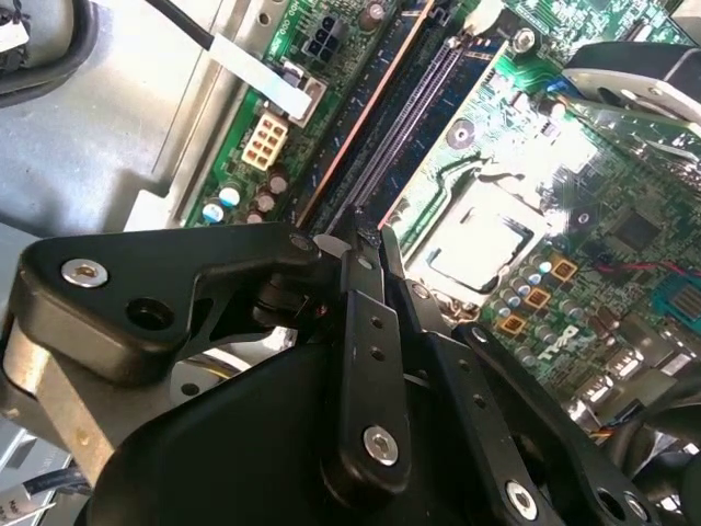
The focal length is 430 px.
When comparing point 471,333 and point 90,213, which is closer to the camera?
point 471,333

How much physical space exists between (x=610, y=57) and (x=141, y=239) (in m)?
0.134

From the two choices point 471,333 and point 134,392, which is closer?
point 134,392

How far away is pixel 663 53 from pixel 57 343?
0.487 ft

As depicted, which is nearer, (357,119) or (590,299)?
(357,119)

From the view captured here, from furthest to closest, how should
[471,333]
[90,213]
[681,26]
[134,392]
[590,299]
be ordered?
[590,299] → [90,213] → [681,26] → [471,333] → [134,392]

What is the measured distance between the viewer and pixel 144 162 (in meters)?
0.183

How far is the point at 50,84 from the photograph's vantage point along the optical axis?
16.1 cm

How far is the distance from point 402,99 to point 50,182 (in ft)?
0.497

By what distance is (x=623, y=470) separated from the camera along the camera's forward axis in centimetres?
19.4

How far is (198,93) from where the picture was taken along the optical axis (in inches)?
6.77

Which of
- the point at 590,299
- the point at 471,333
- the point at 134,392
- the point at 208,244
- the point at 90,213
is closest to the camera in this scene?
the point at 134,392

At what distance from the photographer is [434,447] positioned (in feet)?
0.253

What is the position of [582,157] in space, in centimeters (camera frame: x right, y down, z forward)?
(10.1, -4.5, 18.6)

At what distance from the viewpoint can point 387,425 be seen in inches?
2.65

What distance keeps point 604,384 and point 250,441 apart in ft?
0.827

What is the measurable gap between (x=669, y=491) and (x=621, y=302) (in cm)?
9.1

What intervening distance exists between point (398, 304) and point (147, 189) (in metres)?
0.130

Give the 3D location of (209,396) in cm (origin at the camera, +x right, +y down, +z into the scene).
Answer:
(-2.2, 2.1, 6.7)

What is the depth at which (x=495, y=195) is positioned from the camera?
187 millimetres

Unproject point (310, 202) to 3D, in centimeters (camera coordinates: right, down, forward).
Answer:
(-1.4, -2.2, 15.9)

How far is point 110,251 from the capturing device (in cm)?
7.7

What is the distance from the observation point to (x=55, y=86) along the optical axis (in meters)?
0.162
